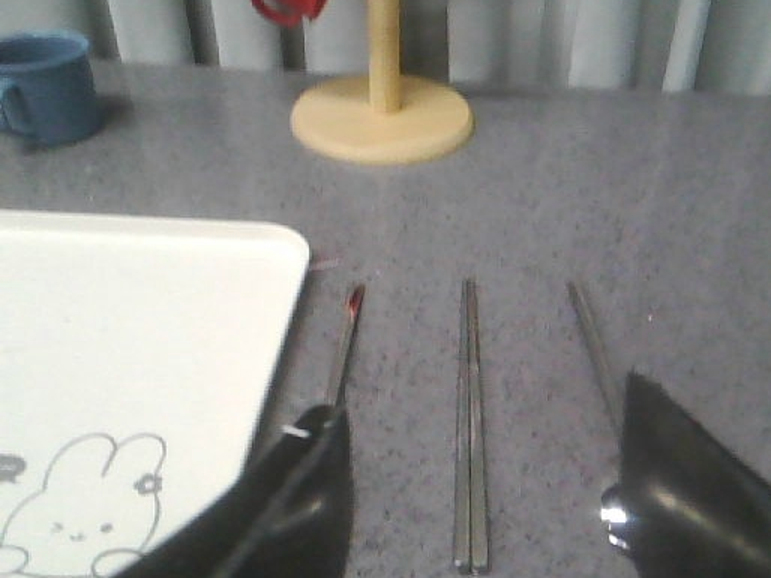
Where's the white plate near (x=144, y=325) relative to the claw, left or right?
left
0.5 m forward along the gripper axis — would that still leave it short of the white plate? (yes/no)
no
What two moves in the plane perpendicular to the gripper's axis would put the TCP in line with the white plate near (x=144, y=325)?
0.184 m left, 0.107 m down
